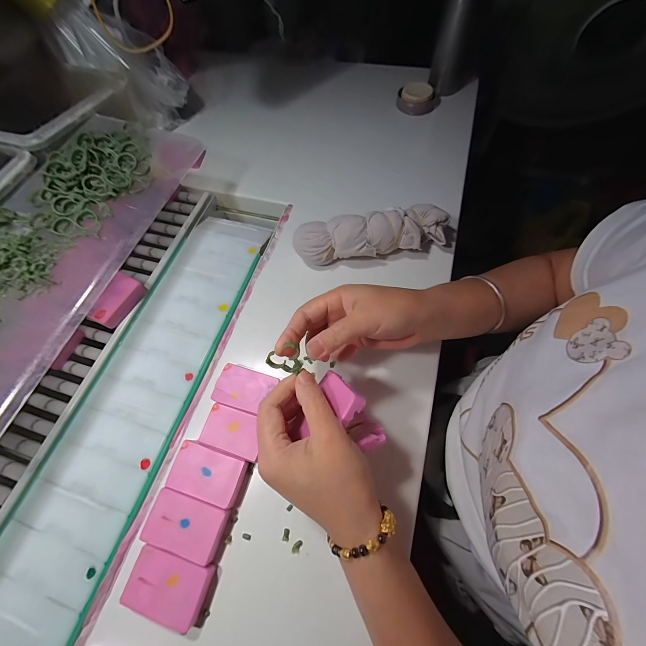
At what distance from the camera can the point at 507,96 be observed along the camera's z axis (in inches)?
30.56

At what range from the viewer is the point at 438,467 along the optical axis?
353mm

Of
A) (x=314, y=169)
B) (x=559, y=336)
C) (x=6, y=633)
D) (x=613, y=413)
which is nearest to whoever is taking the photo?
(x=613, y=413)

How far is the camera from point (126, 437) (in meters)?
0.31

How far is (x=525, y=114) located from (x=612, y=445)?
1.04 metres

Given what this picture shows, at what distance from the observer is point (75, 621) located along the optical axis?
253mm

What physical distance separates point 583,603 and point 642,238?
248 millimetres

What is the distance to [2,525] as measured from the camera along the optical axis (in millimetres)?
289

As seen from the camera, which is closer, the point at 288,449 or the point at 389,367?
the point at 288,449

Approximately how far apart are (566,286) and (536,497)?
0.23m

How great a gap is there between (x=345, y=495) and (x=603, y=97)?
45.55 inches

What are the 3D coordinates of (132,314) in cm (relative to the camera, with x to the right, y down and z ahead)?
(-25.4, -1.1, 38.2)

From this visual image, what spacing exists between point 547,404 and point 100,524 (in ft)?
1.31

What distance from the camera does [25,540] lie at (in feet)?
0.91

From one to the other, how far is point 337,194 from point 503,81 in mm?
504

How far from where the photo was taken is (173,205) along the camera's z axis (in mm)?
473

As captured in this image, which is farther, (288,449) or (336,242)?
(336,242)

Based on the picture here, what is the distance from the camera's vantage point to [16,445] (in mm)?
326

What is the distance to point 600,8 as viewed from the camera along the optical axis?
0.56 metres

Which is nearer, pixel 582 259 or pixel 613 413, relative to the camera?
pixel 613 413

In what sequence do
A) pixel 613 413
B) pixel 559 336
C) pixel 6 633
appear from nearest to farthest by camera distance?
pixel 613 413
pixel 559 336
pixel 6 633

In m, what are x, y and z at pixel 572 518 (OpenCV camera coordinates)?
(0.135, 0.105, 0.155)

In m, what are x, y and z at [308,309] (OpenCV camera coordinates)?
(-0.013, -0.013, 0.265)
